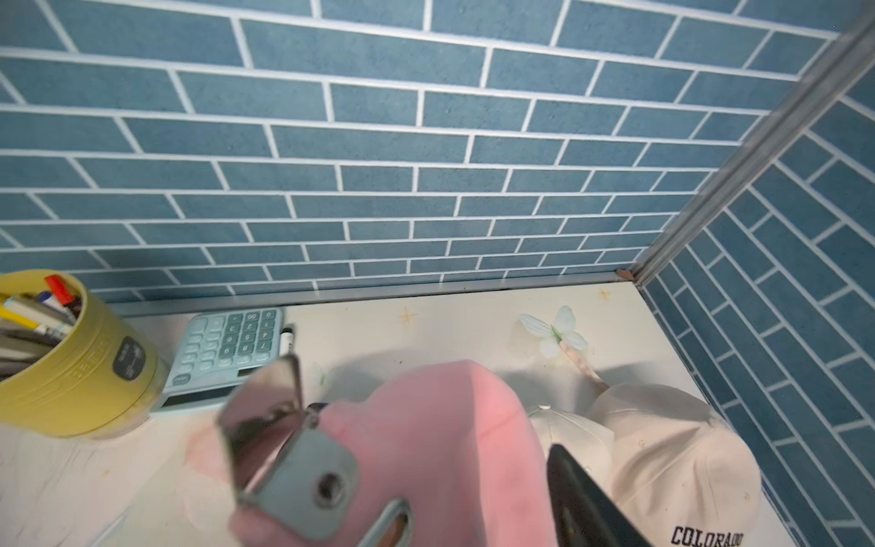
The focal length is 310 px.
If a detector's box for the cap at (x=685, y=472) landed squarely on the calculator at (x=229, y=340), is the box displaced to the left or right of where it belongs?
1) right
2) left
=> 2
Which of the calculator at (x=229, y=340) or the cap at (x=685, y=472) would a right-to-left scan of the image pass over first?
1) the cap
2) the calculator
=> 1
